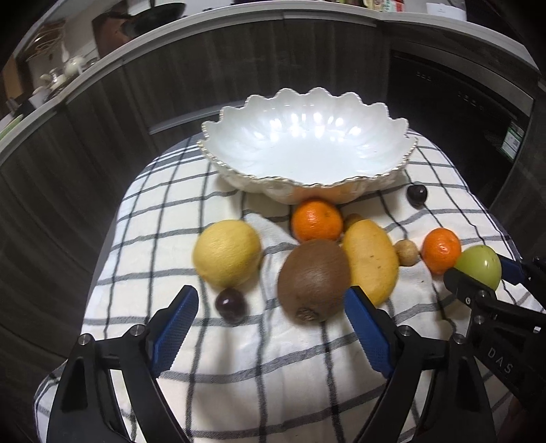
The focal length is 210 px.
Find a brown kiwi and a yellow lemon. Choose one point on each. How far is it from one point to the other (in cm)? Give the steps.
Brown kiwi: at (312, 278), depth ~ 13.2 cm
Yellow lemon: at (226, 252), depth ~ 14.9 cm
Offset in the image plane ~ 6.1 cm
Depth offset = 14.9 - 13.2 = 1.7 cm
Distance = sqrt(offset in the image plane**2 + depth offset**2) = sqrt(6.1**2 + 1.7**2) = 6.3 cm
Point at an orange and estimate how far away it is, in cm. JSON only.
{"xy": [316, 219], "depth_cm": 17.5}
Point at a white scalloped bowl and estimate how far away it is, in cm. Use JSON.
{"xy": [307, 150], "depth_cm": 30.2}
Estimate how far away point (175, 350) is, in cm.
7.3
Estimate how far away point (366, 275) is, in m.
0.14
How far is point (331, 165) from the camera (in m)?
0.27
